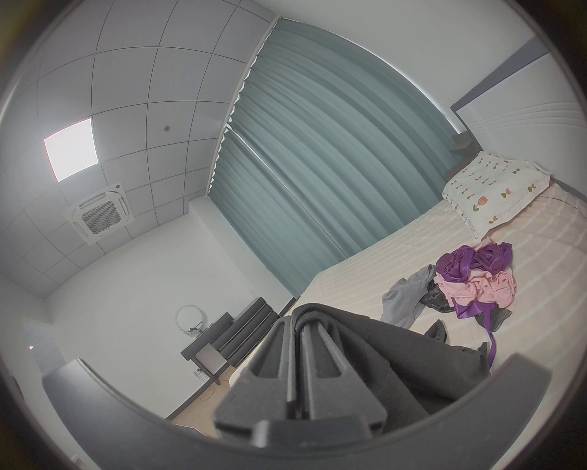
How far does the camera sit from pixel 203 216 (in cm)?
291.8

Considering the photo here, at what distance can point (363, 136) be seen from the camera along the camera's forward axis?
124.5cm

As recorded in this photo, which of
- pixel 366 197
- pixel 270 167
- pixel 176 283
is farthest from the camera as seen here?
pixel 176 283

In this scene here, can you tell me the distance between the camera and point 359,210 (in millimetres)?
1589

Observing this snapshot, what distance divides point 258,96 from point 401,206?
2078mm

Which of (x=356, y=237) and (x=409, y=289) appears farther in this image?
(x=356, y=237)

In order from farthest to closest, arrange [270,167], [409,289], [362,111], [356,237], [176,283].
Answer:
1. [176,283]
2. [270,167]
3. [356,237]
4. [362,111]
5. [409,289]

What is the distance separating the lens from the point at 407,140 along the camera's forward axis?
104.9cm

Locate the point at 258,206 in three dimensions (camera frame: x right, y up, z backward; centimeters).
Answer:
(-54.2, 45.8, -243.3)

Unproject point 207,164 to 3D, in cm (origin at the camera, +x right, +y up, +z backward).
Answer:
(-153.0, 127.3, -248.7)

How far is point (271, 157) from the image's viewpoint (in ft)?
6.220

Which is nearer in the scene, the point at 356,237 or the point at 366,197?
the point at 366,197

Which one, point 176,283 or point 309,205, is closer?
point 309,205

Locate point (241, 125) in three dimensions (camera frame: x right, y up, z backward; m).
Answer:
(-0.736, 1.553, -1.905)

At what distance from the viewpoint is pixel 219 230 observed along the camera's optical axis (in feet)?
9.768

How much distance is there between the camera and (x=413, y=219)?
130.3 cm

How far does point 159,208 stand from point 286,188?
7.784 ft

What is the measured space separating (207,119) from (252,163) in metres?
0.922

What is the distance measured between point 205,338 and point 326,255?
223.1 centimetres

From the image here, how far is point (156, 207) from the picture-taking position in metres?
2.262

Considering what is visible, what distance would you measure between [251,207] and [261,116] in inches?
53.37

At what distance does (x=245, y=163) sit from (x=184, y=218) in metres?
1.975

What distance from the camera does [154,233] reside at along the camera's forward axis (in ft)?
8.380
